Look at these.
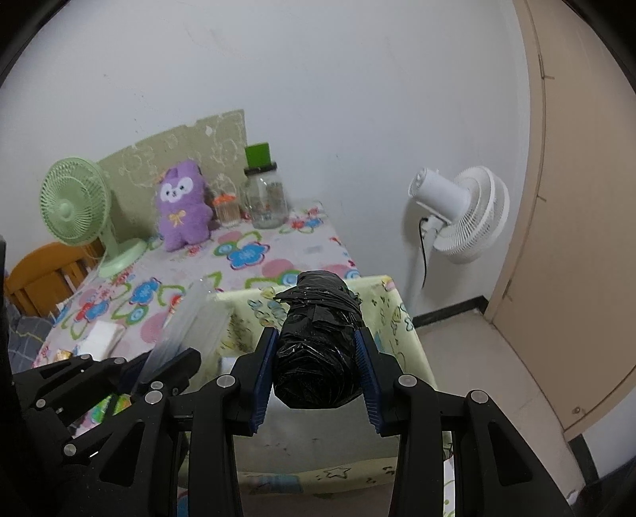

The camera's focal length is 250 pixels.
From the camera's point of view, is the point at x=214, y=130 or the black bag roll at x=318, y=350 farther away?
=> The point at x=214, y=130, by depth.
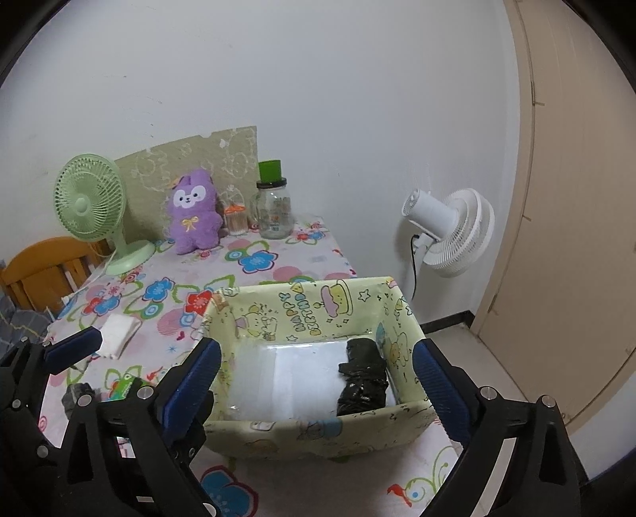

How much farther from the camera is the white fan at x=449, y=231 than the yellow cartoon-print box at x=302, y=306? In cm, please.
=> The white fan at x=449, y=231 sits 36.3 cm further back.
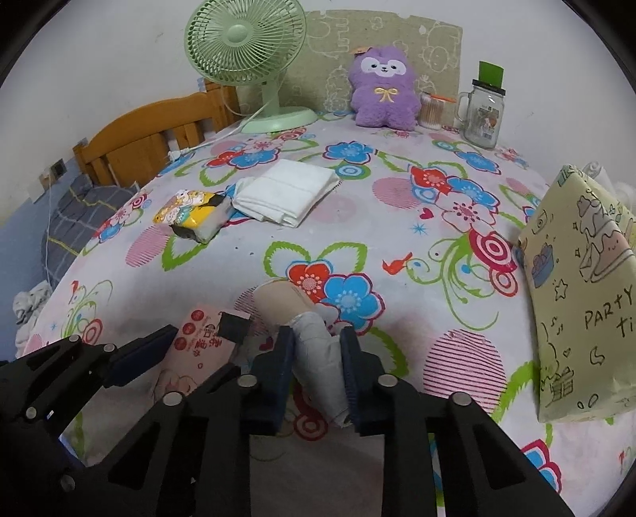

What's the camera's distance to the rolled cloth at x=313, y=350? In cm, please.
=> Close to 11.3 cm.
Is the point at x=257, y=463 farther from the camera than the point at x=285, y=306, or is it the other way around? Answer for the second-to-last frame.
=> I think the point at x=285, y=306.
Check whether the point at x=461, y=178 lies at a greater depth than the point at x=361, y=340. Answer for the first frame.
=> Yes
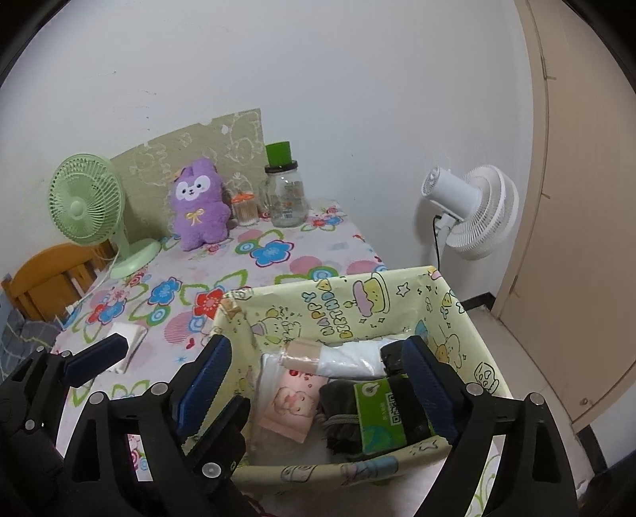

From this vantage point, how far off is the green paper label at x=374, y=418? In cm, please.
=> It's about 13.9 cm away.
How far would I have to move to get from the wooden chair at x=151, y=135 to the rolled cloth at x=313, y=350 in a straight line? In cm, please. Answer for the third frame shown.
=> They're about 87.9 cm apart.
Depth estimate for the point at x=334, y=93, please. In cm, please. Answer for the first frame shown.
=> The point at x=334, y=93 sits about 51.0 cm away.
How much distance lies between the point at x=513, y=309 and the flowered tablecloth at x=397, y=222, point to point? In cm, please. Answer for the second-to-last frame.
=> Just about 12.3 cm.
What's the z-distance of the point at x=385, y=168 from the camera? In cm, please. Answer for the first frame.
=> I'd estimate 65.3 cm.
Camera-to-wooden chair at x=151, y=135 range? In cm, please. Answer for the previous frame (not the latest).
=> Looks like 58.4 cm.
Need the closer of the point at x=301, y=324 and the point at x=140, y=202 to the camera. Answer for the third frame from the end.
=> The point at x=301, y=324 is closest.
